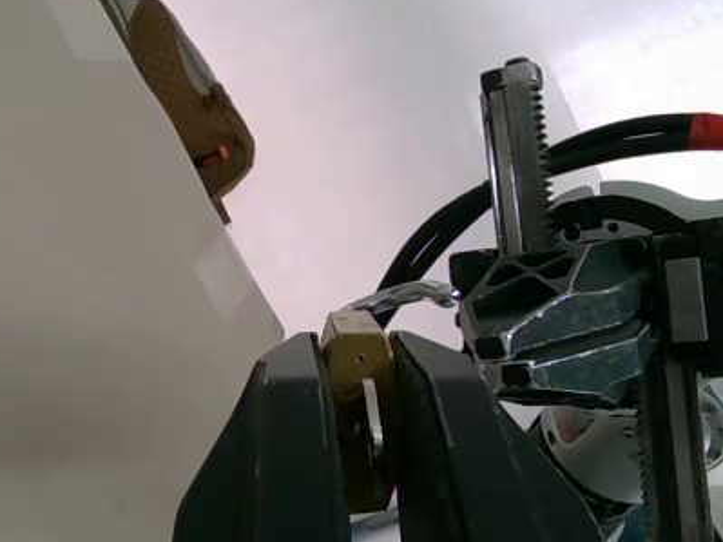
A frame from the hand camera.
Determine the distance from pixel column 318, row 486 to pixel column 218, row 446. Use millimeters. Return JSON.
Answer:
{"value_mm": 14}
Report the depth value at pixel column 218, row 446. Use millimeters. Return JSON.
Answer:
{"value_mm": 73}
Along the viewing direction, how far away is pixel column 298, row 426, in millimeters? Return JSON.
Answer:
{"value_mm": 72}
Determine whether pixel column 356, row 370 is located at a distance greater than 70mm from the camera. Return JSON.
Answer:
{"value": true}
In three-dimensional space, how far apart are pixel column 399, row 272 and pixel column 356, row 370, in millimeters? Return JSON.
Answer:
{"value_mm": 135}
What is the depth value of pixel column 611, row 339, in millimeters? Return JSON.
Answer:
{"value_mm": 155}
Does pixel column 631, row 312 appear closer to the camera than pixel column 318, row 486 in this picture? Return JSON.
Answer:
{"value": false}
